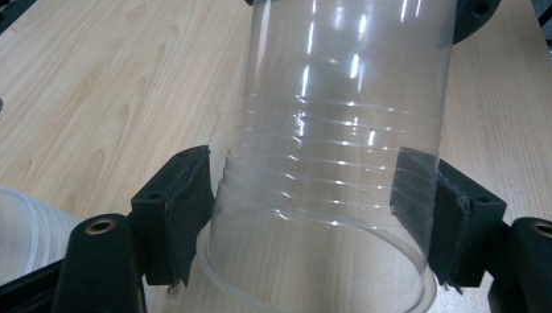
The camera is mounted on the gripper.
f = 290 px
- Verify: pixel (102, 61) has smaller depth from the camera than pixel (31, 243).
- no
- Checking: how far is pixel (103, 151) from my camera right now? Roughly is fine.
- about 240 mm
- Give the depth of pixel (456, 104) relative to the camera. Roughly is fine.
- about 212 mm
